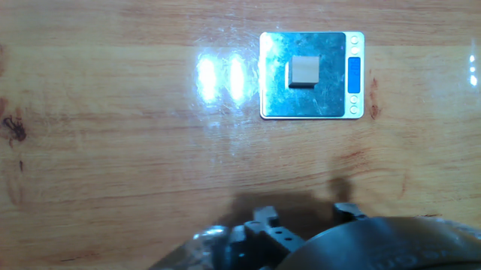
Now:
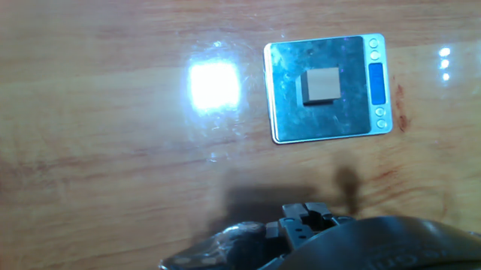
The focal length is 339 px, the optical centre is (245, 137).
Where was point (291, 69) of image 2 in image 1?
[281, 55]
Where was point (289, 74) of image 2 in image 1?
[279, 60]
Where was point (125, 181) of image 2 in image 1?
[133, 138]
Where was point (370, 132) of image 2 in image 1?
[344, 116]
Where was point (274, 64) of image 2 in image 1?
[267, 50]
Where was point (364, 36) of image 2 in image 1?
[347, 33]
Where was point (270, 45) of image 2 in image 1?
[266, 33]
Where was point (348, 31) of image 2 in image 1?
[334, 27]
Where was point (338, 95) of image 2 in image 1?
[316, 80]
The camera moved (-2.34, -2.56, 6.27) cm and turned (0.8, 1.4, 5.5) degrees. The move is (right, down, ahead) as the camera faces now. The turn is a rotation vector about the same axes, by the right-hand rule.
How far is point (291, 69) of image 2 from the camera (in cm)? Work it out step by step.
Match in image 1: (281, 55)
Lens distortion: small
Corrected for the turn = (281, 55) rotated by (-0.8, -1.4, -5.5) degrees = (265, 57)
Parallax in x = 265 − 291 = -26 px
Pixels from centre = 265 − 245 = 20 px
Depth = (focal length × move right − pixels from centre × move ahead) / parallax = (339 × (-2.34) − 20 × 6.27) / (-26) = (-793.26 − 125.4) / (-26) = -918.66 / (-26) = 35.3 cm
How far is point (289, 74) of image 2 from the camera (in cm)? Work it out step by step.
Match in image 1: (279, 60)
Lens distortion: small
Corrected for the turn = (279, 60) rotated by (-0.8, -1.4, -5.5) degrees = (263, 63)
Parallax in x = 263 − 289 = -26 px
Pixels from centre = 263 − 245 = 18 px
Depth = (focal length × move right − pixels from centre × move ahead) / parallax = (339 × (-2.34) − 18 × 6.27) / (-26) = (-793.26 − 112.86) / (-26) = -906.12 / (-26) = 34.9 cm
